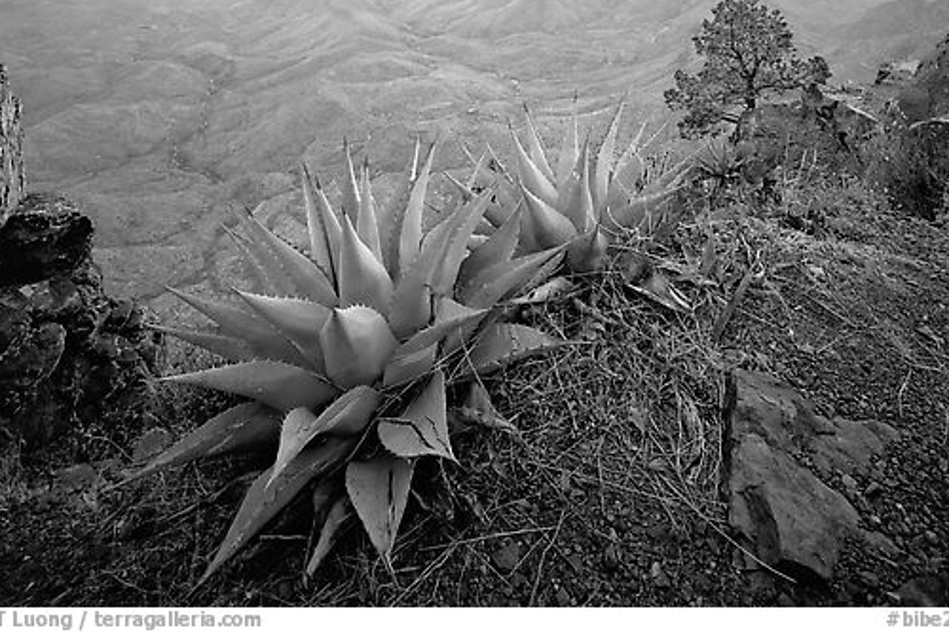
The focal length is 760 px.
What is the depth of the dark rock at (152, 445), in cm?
193.4
